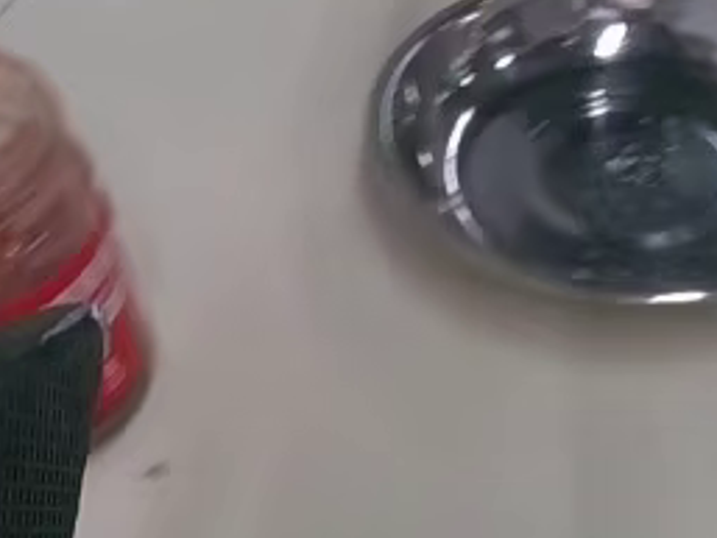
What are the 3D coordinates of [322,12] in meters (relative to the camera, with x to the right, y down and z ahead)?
(-0.013, -0.089, 0.380)

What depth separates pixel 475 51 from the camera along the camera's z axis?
31.3 centimetres

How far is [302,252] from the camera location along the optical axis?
11.64 inches

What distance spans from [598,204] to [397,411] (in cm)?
7.9

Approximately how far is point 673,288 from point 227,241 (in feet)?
0.394

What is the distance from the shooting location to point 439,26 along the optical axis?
1.026 feet

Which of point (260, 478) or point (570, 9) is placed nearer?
point (260, 478)

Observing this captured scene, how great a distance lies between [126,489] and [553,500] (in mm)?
94

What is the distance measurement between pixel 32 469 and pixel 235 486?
0.542 feet

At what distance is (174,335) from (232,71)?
0.116 m

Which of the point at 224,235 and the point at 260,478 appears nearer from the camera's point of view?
the point at 260,478

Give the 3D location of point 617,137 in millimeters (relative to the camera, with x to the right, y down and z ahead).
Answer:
(71, -36, 301)

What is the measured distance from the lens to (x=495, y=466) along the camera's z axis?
9.51 inches

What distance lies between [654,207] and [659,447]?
71mm

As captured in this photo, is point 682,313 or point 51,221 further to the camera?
point 682,313

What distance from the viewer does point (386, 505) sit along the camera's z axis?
0.237 meters

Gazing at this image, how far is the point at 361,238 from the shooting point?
0.297 metres

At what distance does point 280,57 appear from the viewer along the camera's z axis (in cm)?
36.4

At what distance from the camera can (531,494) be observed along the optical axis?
0.235 m

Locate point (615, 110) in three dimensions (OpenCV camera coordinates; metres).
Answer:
(0.072, -0.045, 0.307)

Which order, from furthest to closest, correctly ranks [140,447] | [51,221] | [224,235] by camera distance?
[224,235] > [140,447] > [51,221]

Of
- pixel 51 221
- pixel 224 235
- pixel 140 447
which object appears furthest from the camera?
pixel 224 235

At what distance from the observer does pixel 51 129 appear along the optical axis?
213 mm
